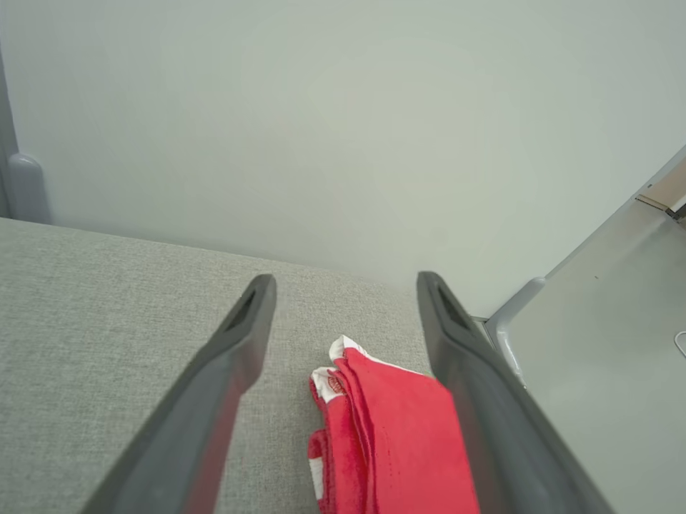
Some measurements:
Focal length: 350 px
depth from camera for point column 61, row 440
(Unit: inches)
Point column 61, row 440 sits about 6.4 inches away.
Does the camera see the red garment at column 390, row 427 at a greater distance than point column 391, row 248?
No
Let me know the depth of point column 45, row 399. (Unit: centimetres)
I'd say 17.0 centimetres.
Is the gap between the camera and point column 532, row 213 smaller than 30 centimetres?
No
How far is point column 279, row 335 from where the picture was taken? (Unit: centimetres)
I'd say 26.1 centimetres.
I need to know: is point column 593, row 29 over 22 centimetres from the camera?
Yes
